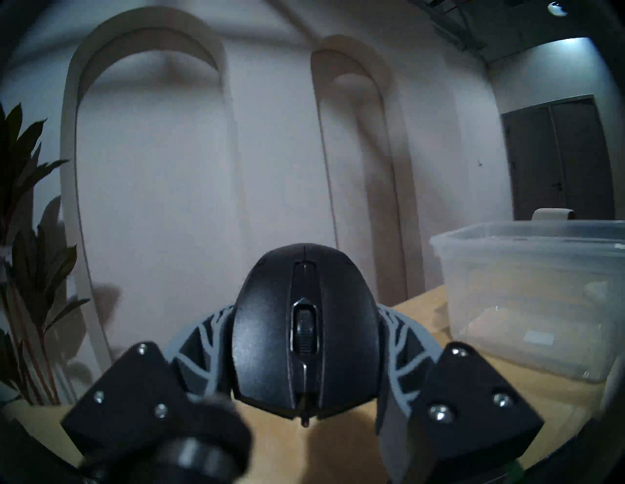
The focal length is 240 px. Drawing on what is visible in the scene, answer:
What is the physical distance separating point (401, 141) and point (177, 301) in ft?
6.32

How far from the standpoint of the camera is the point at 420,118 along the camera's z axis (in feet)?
6.05

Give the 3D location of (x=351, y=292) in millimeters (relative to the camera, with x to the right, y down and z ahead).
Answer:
(17, 21, 100)

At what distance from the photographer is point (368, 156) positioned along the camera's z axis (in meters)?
1.83

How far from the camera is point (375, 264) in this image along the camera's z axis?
1866mm

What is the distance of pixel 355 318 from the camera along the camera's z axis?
9.3 centimetres

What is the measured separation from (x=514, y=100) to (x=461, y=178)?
2645 mm

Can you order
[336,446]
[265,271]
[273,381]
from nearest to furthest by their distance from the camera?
[273,381], [265,271], [336,446]

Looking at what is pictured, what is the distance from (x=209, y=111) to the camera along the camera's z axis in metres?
1.24

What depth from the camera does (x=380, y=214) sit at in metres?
1.89

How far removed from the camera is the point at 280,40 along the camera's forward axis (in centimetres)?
124.7

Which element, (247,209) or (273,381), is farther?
(247,209)

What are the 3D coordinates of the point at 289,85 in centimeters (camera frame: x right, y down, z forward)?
(-12.6, -90.4, 127.7)

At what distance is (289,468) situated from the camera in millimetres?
187

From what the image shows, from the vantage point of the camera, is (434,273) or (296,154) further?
(434,273)

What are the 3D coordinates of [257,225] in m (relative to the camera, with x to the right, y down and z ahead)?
(-0.276, -0.093, 1.211)

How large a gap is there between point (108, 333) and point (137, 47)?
157.2 cm

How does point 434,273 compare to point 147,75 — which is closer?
point 147,75

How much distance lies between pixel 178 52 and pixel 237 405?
1711mm

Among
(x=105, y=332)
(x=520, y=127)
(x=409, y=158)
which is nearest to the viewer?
(x=105, y=332)

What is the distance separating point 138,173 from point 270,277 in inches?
53.42

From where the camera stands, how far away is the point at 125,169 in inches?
41.70

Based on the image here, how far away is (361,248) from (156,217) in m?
1.36
